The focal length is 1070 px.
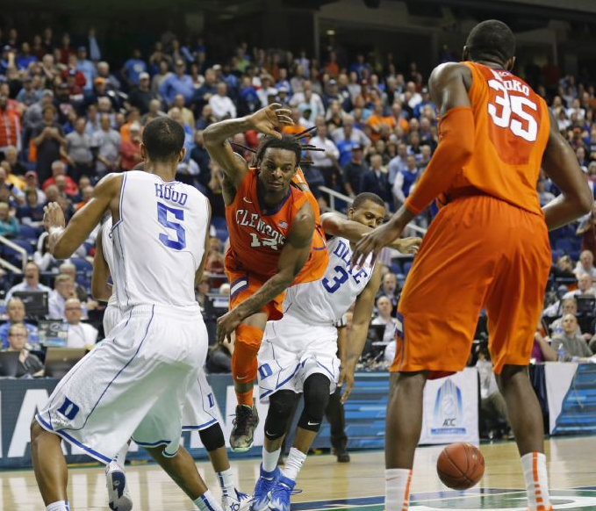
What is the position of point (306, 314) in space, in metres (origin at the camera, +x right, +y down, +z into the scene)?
(0.06, 0.43, 7.71)

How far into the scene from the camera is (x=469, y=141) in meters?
4.58

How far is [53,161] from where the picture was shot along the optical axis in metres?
17.3

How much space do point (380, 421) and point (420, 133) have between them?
11.5 metres

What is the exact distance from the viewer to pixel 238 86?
21.9m

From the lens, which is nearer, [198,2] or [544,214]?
[544,214]

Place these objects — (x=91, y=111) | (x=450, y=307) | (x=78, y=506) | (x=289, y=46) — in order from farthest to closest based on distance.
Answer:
1. (x=289, y=46)
2. (x=91, y=111)
3. (x=78, y=506)
4. (x=450, y=307)

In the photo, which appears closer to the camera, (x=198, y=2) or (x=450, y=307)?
(x=450, y=307)

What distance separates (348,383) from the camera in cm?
809

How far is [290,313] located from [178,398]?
8.25 feet

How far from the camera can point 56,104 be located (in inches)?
733

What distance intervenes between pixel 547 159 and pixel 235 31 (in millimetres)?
23869

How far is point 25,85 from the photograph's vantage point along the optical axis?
18.3 meters

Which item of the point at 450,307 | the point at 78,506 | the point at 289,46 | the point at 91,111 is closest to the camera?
the point at 450,307

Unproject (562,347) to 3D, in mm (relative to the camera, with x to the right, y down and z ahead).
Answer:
(3748, 1301, 15188)

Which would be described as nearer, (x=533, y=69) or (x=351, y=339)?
(x=351, y=339)

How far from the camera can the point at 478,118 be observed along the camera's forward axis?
4734 millimetres

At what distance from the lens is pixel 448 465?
6172 mm

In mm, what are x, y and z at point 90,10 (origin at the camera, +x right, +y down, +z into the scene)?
(-5266, -6237, 27219)

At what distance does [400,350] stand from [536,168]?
42.1 inches

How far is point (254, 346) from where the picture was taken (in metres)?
6.62

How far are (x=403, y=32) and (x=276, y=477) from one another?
2578 centimetres

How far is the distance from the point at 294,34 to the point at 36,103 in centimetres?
1138
